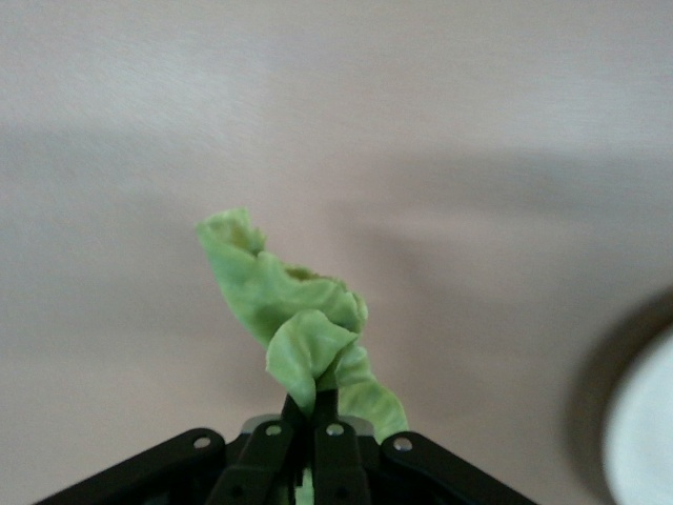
How far into the scene is the surface at (522, 165), counting from the camera? Use a full sentence. -> From the lens, the surface at (522, 165) is about 22.4 centimeters away.
Which is the more faraway one, the surface at (651, 38) or the lettuce near (300, 316)? Use a full sentence. -> Of the pair the surface at (651, 38) and the lettuce near (300, 316), the one farther out is the surface at (651, 38).
how far away is the surface at (261, 140) from the camera in this shot
Tell me briefly. -> The surface at (261, 140) sits 22.6 centimeters from the camera.
How far into the scene is the surface at (53, 190), counting from the camera? Use a full sentence. -> The surface at (53, 190) lies at roughly 23.9 centimeters from the camera.
Let me know whether the surface at (434, 366) is farther from the camera than 20 centimeters. -> yes
